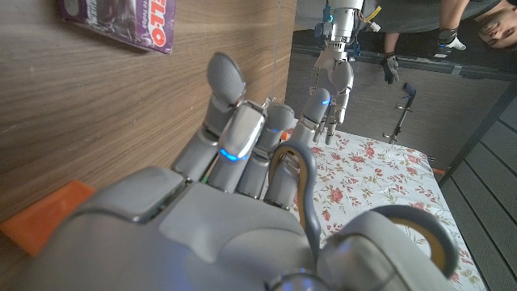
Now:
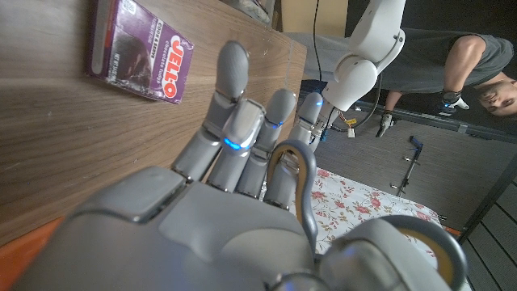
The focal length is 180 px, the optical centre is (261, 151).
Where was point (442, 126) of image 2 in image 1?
[436, 69]
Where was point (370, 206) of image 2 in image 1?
[364, 155]
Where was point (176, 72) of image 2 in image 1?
[162, 14]
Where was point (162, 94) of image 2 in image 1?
[151, 42]
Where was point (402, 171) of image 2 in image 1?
[395, 120]
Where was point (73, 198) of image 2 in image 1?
[80, 161]
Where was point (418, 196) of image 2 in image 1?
[409, 142]
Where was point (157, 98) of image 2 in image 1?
[146, 46]
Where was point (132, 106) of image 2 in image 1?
[120, 59]
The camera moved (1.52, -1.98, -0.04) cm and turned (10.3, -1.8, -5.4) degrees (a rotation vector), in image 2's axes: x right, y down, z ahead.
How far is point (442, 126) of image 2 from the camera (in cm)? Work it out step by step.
In image 1: (436, 69)
Lens distortion: small, but non-square pixels can throw off triangulation
Depth by eye: about 157.1 cm
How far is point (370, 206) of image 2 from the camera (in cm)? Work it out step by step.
In image 1: (364, 155)
Lens distortion: small
Corrected for the turn = (364, 155) rotated by (-10.3, 1.8, 5.4) degrees = (372, 199)
Disparity in y = 199 - 206 = -7 px, too small to triangulate
Depth by eye: about 102.1 cm
